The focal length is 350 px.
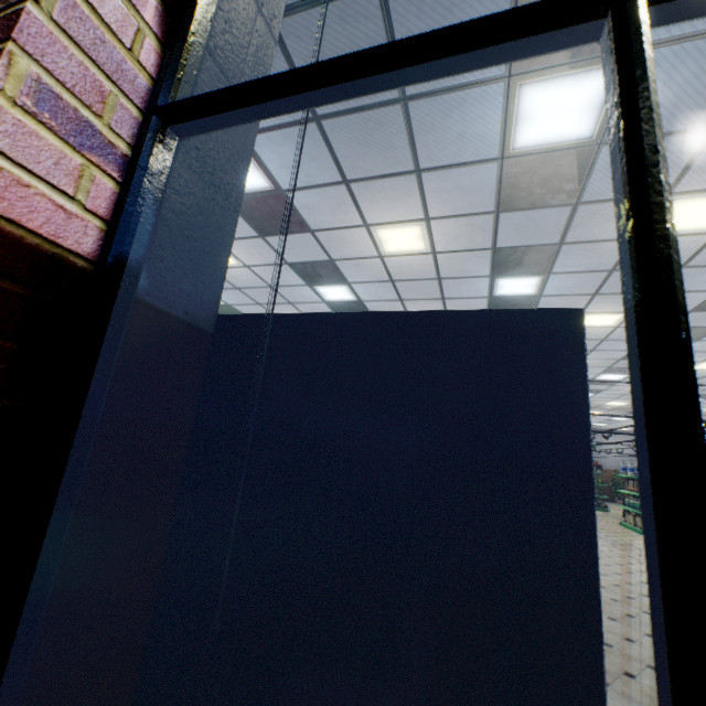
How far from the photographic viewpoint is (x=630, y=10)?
0.58 metres

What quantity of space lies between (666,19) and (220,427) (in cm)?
138

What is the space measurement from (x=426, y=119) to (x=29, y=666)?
4175mm

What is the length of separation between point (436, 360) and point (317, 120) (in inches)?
140

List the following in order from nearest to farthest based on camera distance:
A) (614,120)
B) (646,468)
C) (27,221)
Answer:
(646,468) < (614,120) < (27,221)

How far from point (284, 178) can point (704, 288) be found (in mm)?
6857

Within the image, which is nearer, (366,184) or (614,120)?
(614,120)

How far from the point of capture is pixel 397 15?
8.59 ft

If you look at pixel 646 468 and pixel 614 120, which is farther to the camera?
pixel 614 120

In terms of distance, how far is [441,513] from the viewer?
0.86 metres

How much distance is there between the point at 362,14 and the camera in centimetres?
264

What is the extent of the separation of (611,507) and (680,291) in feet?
87.6

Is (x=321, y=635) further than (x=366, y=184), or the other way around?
(x=366, y=184)

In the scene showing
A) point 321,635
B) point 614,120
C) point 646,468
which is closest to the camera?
point 646,468

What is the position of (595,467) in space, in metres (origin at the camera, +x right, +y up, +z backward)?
(13.11, -6.18, -19.11)

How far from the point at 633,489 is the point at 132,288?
1720 centimetres

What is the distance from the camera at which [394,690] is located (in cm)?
79

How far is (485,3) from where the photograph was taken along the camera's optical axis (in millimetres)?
2492

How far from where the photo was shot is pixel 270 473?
1024 mm

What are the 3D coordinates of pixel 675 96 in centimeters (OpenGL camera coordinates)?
(270, 214, -295)

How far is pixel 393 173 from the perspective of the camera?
4121 mm

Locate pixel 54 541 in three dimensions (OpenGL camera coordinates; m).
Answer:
(-0.62, -0.39, -0.73)

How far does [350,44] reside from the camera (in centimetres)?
284
